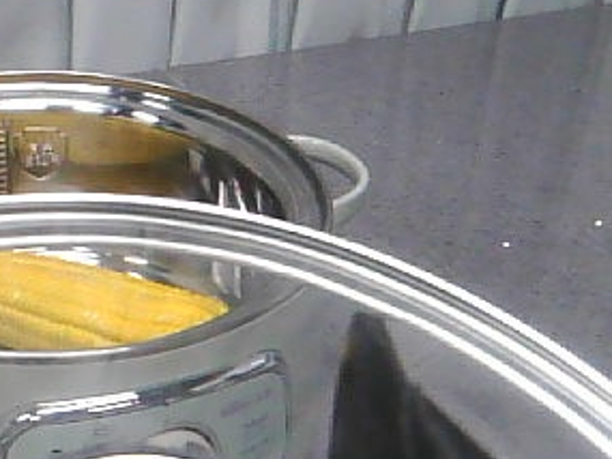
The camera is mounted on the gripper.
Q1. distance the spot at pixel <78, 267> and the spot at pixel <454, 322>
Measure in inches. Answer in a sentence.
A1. Measured in 3D, the distance from the spot at pixel <78, 267> to the spot at pixel <454, 322> is 12.2in.

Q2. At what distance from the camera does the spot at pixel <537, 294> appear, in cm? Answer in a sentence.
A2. Looking through the camera, the spot at pixel <537, 294> is about 65.9cm away.

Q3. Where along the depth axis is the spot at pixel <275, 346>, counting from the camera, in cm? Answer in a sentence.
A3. From the lens, the spot at pixel <275, 346> is about 38.2cm away.

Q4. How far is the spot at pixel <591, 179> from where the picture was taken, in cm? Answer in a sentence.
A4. From the lens, the spot at pixel <591, 179> is about 80.9cm away.

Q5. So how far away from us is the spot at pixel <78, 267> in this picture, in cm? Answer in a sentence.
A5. Along the camera's viewing axis, the spot at pixel <78, 267> is 46.0cm out.

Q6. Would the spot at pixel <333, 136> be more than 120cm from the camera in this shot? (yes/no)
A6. no

